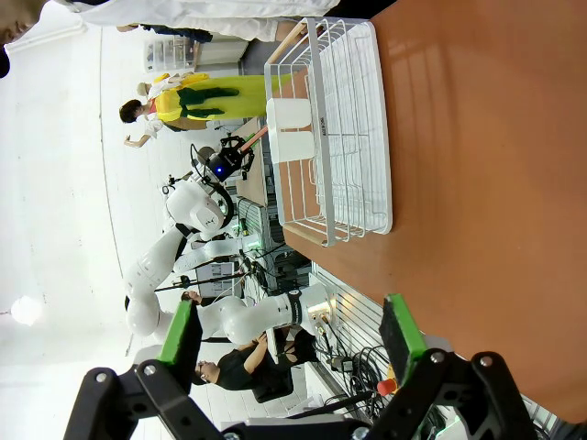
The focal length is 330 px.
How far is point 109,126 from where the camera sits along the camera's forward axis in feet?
12.621

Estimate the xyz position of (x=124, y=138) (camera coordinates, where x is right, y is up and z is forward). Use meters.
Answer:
(-2.261, 1.167, 3.922)

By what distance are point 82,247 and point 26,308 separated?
1447mm

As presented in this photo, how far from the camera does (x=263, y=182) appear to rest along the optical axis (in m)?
2.020

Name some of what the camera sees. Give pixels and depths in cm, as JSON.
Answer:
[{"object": "table", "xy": [486, 183], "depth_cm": 40.0}]

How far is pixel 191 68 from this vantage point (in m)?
3.872

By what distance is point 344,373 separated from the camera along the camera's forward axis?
107.8 cm

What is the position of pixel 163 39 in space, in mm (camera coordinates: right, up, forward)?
(-1716, 2457, 3656)

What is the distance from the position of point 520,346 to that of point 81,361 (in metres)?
4.889

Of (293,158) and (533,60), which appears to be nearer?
(533,60)

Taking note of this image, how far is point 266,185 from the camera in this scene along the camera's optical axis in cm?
202.3

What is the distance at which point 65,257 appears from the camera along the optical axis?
3.874 metres

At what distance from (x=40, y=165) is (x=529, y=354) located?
508.9 cm

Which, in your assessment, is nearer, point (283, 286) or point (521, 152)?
point (521, 152)

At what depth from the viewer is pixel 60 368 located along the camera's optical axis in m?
3.424

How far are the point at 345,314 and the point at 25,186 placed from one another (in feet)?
15.408

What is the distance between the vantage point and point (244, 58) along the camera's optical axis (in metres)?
4.184

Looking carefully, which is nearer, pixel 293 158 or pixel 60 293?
pixel 293 158
